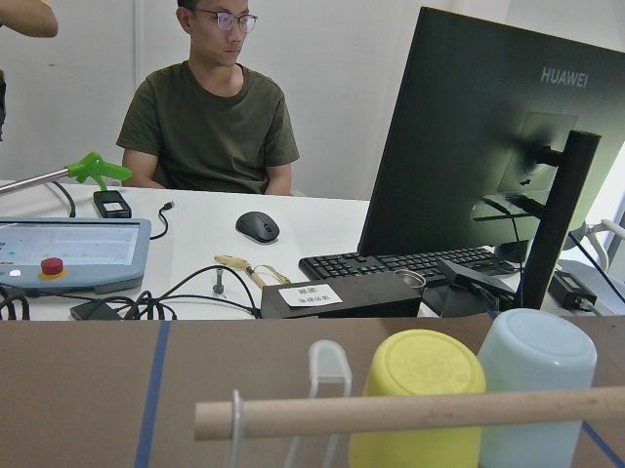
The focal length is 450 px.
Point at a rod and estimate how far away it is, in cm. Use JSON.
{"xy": [313, 416], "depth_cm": 17.3}
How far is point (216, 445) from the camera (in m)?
0.356
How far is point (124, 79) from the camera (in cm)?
211.3
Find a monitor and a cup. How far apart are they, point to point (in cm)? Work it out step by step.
Monitor: pixel (493, 93), depth ≈ 57.7 cm
Cup: pixel (532, 350), depth ≈ 25.1 cm
Offset across the image ≈ 26.7 cm
Depth offset = 57.7 − 25.1 = 32.6 cm
Total distance = √(offset across the image² + depth offset²) = √(26.7² + 32.6²) = 42.1 cm
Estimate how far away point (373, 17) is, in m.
2.242
